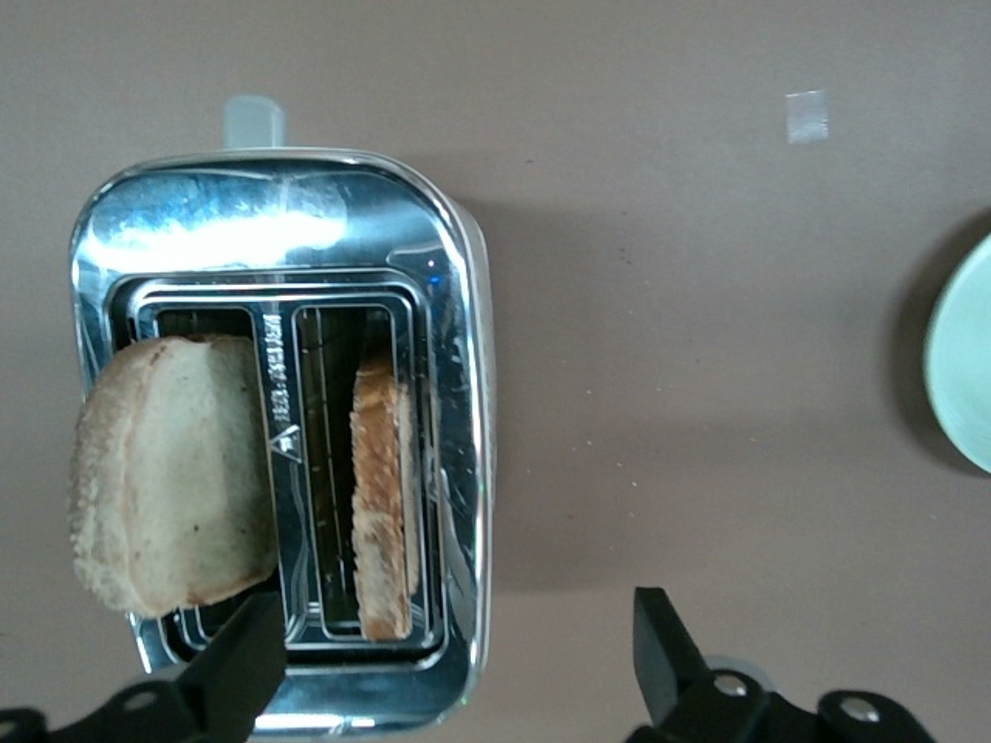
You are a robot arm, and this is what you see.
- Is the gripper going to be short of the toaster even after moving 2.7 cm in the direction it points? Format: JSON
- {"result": true}
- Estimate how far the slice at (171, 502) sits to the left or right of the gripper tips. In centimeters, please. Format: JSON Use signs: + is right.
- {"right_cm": -10.2}
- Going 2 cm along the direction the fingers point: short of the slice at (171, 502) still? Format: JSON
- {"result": true}
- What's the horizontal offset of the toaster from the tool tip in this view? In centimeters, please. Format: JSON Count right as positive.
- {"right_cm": -6.0}
